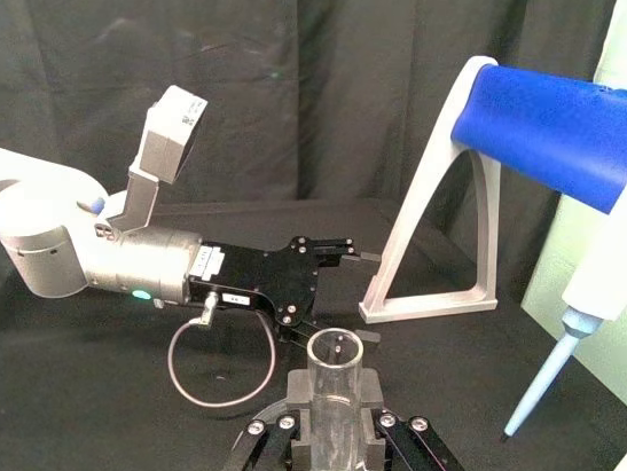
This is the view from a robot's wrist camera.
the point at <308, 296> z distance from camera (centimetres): 34.0
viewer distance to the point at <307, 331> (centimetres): 32.8
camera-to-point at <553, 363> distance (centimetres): 26.8
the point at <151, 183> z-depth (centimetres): 27.2
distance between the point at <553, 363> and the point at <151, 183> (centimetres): 26.2
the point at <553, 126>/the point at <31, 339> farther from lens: point at <31, 339>
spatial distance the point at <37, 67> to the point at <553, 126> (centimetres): 69.1
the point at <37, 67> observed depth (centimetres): 65.4
